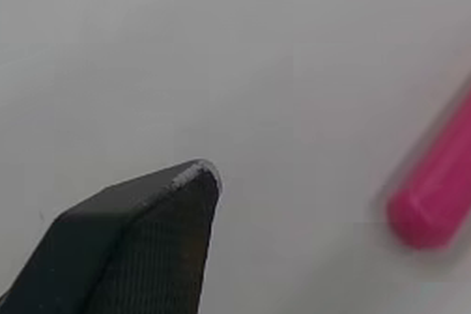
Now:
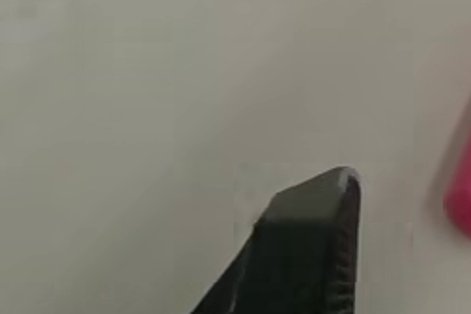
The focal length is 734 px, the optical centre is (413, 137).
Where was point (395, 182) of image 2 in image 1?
[349, 176]
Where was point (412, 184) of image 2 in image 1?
[364, 181]
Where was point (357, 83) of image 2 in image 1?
[338, 78]
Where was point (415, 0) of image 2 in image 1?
[410, 14]
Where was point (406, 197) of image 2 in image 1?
[356, 192]
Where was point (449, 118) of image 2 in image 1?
[414, 129]
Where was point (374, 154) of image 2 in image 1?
[337, 146]
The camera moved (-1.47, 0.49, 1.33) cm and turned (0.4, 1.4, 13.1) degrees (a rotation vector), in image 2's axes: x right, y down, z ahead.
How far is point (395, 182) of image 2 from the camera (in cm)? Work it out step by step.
Match in image 1: (349, 176)
Lens distortion: small
Corrected for the turn = (349, 176) rotated by (-0.4, -1.4, -13.1) degrees = (342, 197)
Disparity in x = 342 - 395 = -53 px
Pixels from centre = 342 - 413 = -71 px
Depth = (focal length · move right - pixels from centre · move ahead) / disparity = (734 · (-1.47) - (-71) · 1.33) / (-53) = (-1078.98 - (-94.43)) / (-53) = -984.55 / (-53) = 18.6 cm
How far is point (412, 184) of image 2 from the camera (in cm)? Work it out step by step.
Match in image 1: (364, 181)
Lens distortion: small
Corrected for the turn = (364, 181) rotated by (-0.4, -1.4, -13.1) degrees = (358, 198)
Disparity in x = 358 - 412 = -54 px
Pixels from centre = 358 - 413 = -55 px
Depth = (focal length · move right - pixels from centre · move ahead) / disparity = (734 · (-1.47) - (-55) · 1.33) / (-54) = (-1078.98 - (-73.15)) / (-54) = -1005.83 / (-54) = 18.6 cm
